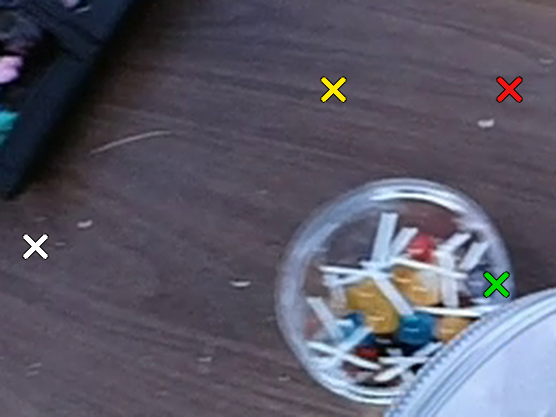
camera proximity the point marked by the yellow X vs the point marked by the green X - the point marked by the green X
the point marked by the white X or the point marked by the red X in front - the point marked by the red X
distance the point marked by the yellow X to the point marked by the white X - 21.6 centimeters
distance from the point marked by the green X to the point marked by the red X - 14.8 centimeters
